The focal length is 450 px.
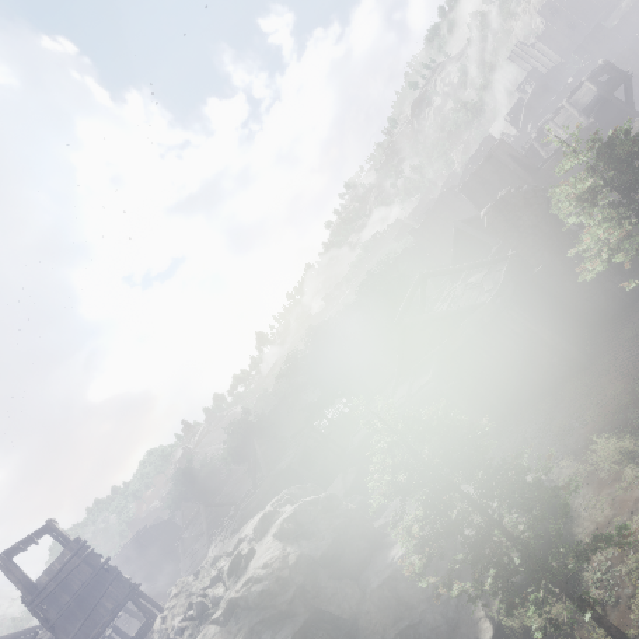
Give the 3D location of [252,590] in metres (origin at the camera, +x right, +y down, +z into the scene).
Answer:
(-2.30, 9.37, 15.42)

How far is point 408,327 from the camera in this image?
83.9 ft

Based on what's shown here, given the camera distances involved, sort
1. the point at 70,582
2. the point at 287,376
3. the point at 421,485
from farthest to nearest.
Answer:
the point at 287,376 → the point at 70,582 → the point at 421,485

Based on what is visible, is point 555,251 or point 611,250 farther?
point 555,251

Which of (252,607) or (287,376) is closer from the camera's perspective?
(252,607)

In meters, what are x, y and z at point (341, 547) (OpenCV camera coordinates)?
(0.83, 8.65, 17.02)

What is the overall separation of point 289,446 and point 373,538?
2863cm

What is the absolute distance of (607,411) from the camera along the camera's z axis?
17905mm

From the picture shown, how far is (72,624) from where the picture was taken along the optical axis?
21205 mm

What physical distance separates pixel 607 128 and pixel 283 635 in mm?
55938

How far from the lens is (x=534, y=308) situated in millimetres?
23210

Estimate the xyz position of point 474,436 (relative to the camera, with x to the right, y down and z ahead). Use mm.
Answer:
(3865, 2921, 11251)

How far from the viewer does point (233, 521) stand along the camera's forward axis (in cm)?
4040

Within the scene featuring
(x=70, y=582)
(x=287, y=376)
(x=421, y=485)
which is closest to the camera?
(x=421, y=485)

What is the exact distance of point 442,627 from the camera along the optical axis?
14.3 meters

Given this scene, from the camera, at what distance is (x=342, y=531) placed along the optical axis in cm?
1760

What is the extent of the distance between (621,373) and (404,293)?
1115 inches

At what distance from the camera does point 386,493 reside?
1056cm

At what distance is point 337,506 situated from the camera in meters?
18.8

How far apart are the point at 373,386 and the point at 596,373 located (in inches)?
1633

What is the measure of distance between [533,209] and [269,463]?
31691 millimetres

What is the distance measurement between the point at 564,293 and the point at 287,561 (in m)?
18.6

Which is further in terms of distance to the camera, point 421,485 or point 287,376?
point 287,376
